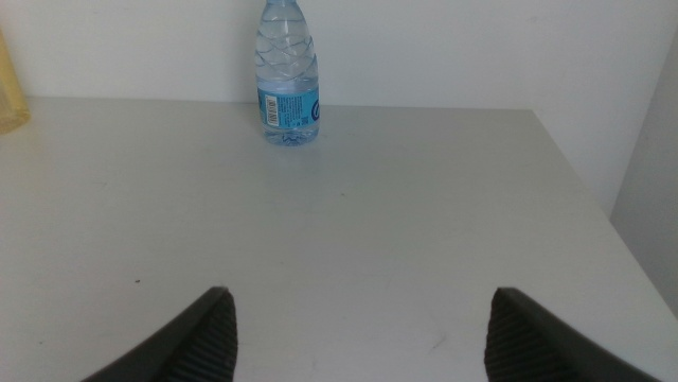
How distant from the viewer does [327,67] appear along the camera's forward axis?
61.4 cm

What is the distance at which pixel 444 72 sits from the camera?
608 mm

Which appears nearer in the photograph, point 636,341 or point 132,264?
point 636,341

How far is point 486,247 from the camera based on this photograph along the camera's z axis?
380 millimetres

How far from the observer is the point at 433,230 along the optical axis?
401mm

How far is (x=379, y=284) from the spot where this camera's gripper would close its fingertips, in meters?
0.23

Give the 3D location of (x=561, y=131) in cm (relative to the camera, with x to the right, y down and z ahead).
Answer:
(30.5, -8.2, 63.8)

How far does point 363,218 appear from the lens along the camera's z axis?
417 millimetres

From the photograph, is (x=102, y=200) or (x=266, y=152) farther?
(x=266, y=152)

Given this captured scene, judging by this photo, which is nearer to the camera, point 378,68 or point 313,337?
point 313,337

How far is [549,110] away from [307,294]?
452 millimetres

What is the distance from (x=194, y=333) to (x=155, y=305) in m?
0.26

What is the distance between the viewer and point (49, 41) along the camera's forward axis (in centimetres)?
61.5

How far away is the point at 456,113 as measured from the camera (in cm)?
63.0

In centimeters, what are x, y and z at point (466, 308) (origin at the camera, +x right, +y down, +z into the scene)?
(9.1, 7.7, 32.3)

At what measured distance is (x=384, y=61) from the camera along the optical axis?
60.5 cm

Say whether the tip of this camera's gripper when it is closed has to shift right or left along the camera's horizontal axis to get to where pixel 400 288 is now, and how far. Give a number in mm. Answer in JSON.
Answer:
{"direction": "right", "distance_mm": 42}

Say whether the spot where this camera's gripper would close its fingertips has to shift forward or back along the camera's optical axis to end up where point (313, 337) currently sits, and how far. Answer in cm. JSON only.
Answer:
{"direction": "forward", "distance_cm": 18.1}

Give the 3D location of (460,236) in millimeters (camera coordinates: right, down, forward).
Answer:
(106, 35, 395)

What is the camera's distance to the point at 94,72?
0.64 m

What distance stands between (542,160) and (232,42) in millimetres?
394

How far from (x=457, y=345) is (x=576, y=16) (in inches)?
17.57

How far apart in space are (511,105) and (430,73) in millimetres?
115

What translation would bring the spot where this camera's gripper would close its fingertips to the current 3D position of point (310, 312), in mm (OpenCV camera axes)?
(-21, 47, 201)

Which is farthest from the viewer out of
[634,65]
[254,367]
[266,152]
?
[634,65]

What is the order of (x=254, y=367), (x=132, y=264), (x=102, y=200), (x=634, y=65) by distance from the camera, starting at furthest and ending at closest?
(x=634, y=65) > (x=102, y=200) > (x=132, y=264) > (x=254, y=367)

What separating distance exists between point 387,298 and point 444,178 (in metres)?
0.19
